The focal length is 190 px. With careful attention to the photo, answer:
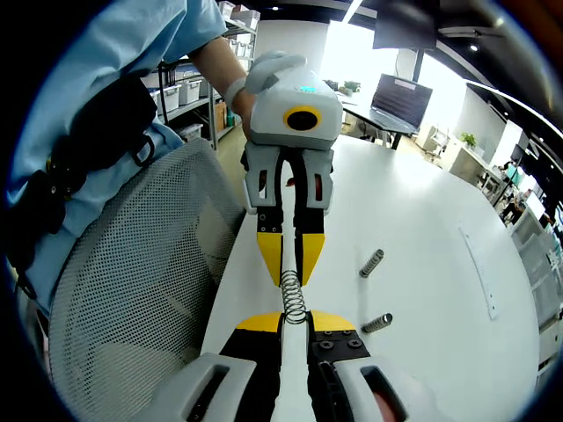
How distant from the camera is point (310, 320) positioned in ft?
0.319

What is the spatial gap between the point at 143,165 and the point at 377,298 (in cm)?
35.5

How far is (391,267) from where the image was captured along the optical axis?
28.2 centimetres

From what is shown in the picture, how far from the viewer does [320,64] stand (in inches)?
111.66

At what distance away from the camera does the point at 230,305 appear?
217 mm

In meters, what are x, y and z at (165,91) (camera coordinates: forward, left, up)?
(0.940, 0.966, 1.025)

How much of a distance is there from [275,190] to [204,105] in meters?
2.257

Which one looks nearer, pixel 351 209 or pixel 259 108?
pixel 259 108

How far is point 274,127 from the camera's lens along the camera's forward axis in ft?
0.435

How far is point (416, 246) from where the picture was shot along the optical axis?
0.320m

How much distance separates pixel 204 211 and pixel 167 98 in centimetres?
146.8

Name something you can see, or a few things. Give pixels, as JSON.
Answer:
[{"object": "grey mesh chair", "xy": [133, 290]}]

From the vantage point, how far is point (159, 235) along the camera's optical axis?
0.195m

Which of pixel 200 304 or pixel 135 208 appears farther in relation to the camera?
pixel 200 304

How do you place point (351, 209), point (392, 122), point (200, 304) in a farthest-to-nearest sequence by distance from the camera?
point (392, 122) → point (351, 209) → point (200, 304)

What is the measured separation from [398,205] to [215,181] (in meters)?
0.410

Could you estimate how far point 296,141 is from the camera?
0.502ft

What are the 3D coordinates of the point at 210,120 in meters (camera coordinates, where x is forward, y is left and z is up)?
(1.748, 0.893, 1.156)
